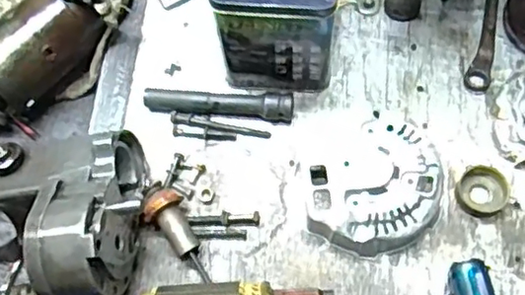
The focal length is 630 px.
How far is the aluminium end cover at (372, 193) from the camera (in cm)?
49.1
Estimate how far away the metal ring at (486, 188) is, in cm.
49.5
